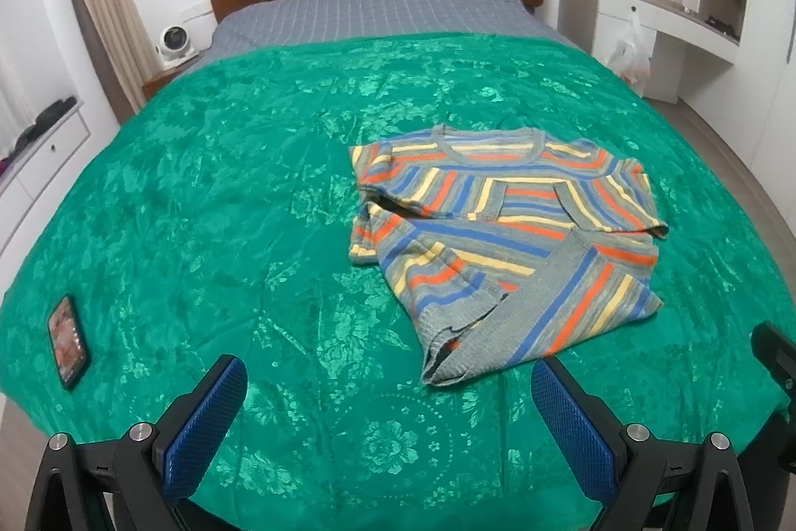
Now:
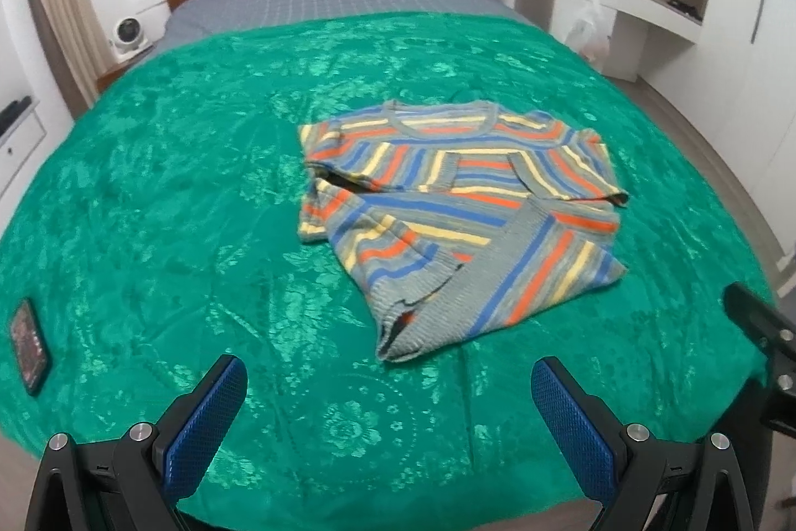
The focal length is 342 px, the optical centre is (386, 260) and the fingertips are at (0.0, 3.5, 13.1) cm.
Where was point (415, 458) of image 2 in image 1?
[449, 478]
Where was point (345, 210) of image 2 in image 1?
[396, 235]
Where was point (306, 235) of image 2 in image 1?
[357, 257]
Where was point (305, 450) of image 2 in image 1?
[343, 464]
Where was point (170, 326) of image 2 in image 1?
[216, 337]
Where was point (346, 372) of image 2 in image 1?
[389, 392]
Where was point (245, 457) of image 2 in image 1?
[283, 467]
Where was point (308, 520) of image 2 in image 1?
out of view
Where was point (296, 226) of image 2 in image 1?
[347, 248]
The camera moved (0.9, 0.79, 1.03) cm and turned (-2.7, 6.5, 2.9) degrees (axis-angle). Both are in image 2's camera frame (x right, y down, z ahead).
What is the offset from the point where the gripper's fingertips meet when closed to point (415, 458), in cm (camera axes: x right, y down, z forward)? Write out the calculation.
Same point in image 1: (449, 478)
Lens distortion: too large to triangulate
Estimated depth ≈ 22.2 cm
Right of the camera ≈ 2.1 cm
Down from the camera ≈ 14.6 cm
Offset = (right, down, depth) − fingertips = (2.1, 14.6, 22.2) − (0.0, 3.5, 13.1) = (2.1, 11.1, 9.1) cm
Between the fingers? no
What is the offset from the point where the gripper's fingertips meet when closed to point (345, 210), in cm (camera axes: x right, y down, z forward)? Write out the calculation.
Same point in image 1: (396, 235)
Lens distortion: small
With the camera's turn undone = (396, 235) rotated by (2.7, -6.5, -2.9) degrees = (355, 219)
Disparity in x = 355 − 345 = 10 px
Pixels from centre = 355 − 386 = -31 px
Depth = (focal length × move right − pixels from centre × move ahead) ÷ disparity = (342 × 0.9 − (-31) × 1.03) ÷ 10 = (307.8 − (-31.93)) ÷ 10 = 339.73 ÷ 10 = 34.0 cm
Right of the camera = (x − centre x) × depth ÷ focal length = (345 − 386) × 34.0 ÷ 342 = -4.1 cm
Down from the camera = (y − centre y) × depth ÷ focal length = (210 − 260) × 34.0 ÷ 342 = -5.0 cm
Offset = (right, down, depth) − fingertips = (-4.1, -5.0, 34.0) − (0.0, 3.5, 13.1) = (-4.1, -8.5, 20.9) cm
Between the fingers? no
